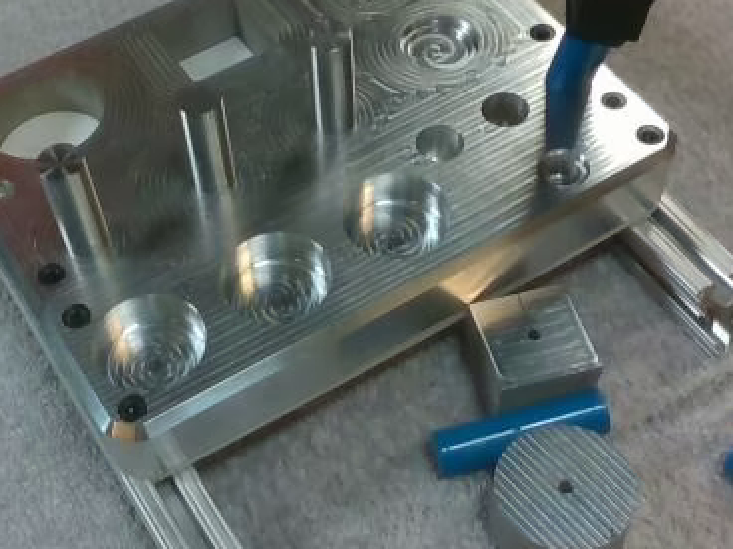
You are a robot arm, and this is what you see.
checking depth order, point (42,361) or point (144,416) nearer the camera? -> Point (144,416).
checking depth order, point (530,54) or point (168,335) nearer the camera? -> Point (168,335).
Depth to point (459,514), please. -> About 17.5 inches.
